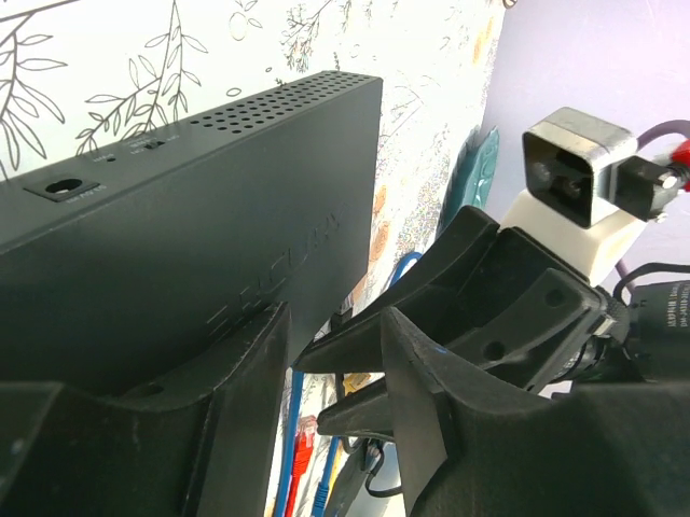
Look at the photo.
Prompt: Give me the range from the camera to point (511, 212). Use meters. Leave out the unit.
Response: 0.222

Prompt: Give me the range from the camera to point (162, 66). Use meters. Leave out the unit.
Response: 0.109

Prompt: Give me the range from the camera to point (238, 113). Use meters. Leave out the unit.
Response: 0.125

